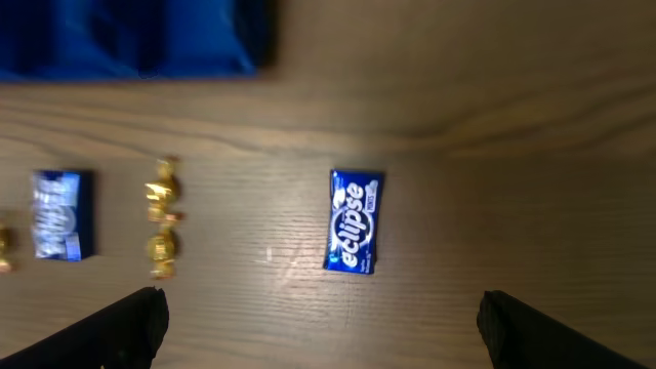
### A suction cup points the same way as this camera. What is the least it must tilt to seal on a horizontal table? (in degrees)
6 degrees.

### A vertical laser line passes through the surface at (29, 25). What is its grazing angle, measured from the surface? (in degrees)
4 degrees.

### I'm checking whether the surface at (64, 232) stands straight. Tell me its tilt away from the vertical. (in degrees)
79 degrees.

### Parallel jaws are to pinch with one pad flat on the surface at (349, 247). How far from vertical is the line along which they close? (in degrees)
2 degrees.

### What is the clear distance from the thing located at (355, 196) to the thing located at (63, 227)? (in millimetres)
206 mm.

